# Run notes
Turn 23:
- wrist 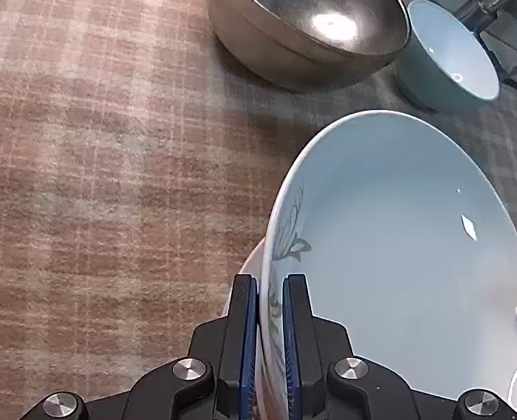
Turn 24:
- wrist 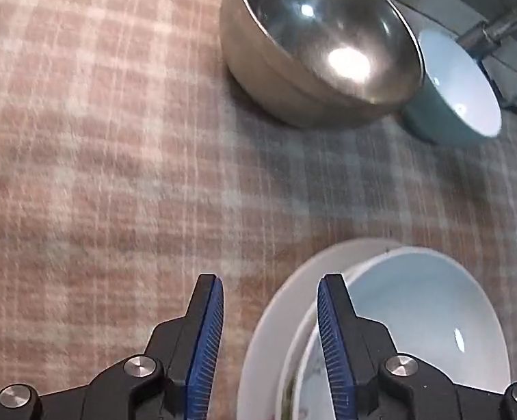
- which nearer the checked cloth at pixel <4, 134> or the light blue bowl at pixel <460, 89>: The checked cloth
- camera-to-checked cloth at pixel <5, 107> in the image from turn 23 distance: 0.194 meters
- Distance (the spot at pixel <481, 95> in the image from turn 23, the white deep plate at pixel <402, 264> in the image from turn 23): 0.212 meters
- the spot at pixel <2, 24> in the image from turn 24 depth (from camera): 0.203 meters
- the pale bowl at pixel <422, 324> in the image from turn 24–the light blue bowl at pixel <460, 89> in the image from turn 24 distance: 0.222 meters
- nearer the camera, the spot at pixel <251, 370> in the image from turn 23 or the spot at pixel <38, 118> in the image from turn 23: The spot at pixel <251, 370> in the image from turn 23
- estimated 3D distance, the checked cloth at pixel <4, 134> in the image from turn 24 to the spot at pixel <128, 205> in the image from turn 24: 0.078 meters
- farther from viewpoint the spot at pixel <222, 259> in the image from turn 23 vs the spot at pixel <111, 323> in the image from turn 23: The spot at pixel <222, 259> in the image from turn 23
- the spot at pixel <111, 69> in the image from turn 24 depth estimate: 0.231 meters
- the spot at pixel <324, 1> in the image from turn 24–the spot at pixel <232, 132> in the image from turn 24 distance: 0.125 meters
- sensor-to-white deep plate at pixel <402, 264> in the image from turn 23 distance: 0.182 meters
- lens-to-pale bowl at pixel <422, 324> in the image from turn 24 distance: 0.266 meters
